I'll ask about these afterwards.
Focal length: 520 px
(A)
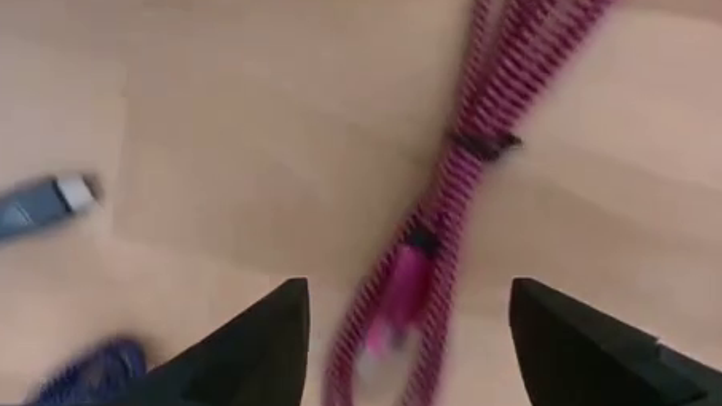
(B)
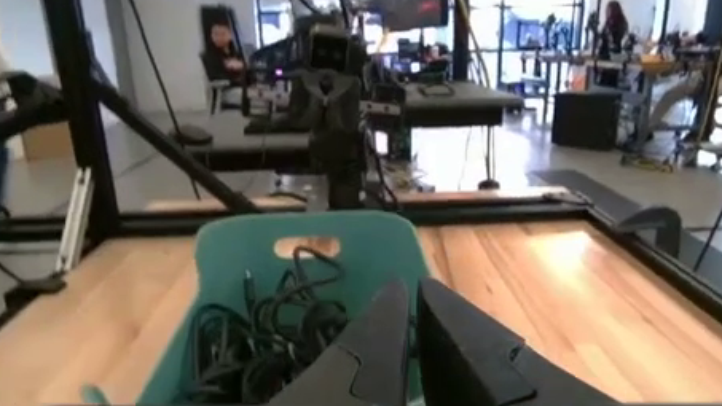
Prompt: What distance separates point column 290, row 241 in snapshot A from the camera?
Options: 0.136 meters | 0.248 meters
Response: 0.136 meters

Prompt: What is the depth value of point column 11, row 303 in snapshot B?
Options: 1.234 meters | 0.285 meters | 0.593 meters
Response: 0.593 meters

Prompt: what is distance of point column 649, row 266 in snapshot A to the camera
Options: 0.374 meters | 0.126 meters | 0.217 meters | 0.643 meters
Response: 0.126 meters

